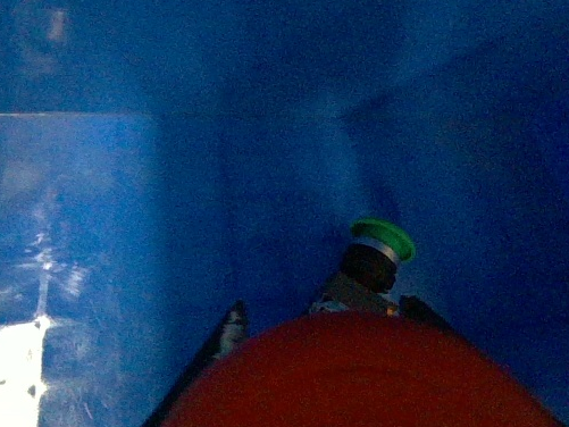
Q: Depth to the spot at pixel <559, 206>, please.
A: It's 0.319 m away.
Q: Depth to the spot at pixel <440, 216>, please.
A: It's 0.292 m away.
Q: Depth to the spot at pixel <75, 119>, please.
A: It's 0.263 m away.
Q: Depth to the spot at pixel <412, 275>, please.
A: It's 0.269 m away.
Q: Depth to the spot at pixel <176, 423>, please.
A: It's 0.065 m away.
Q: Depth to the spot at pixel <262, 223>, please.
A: It's 0.261 m away.
